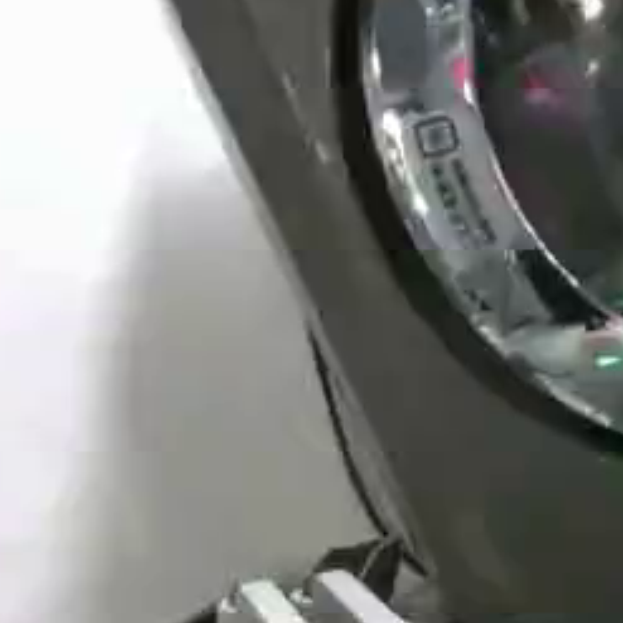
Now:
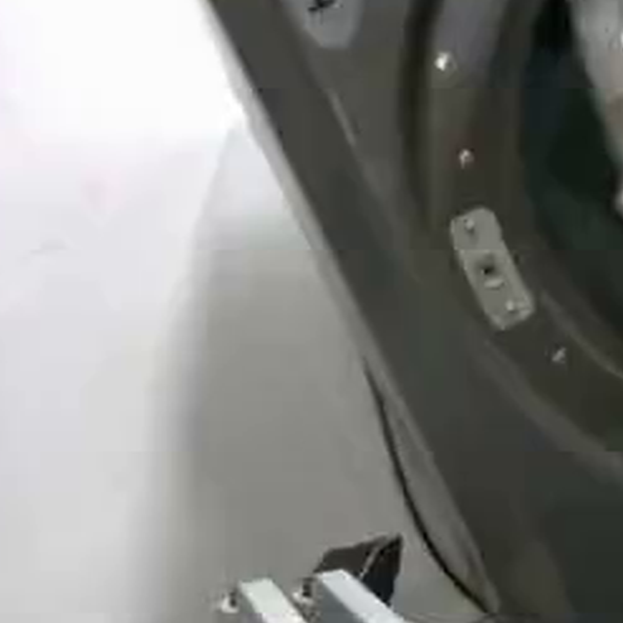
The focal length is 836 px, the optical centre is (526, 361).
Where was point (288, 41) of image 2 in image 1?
out of view
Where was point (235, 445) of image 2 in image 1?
[169, 407]
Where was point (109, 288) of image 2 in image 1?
[37, 242]
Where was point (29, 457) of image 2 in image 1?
out of view
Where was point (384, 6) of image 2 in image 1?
out of view
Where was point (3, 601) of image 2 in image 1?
out of view
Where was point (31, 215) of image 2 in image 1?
out of view
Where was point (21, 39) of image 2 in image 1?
out of view
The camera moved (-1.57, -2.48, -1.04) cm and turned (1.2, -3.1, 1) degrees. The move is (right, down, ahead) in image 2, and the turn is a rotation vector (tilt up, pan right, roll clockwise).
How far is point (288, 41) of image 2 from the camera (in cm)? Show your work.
In image 1: out of view, so can't triangulate
Depth by eye ≈ 55.2 cm
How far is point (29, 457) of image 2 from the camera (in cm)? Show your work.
In image 1: out of view, so can't triangulate
Depth by eye ≈ 115.3 cm
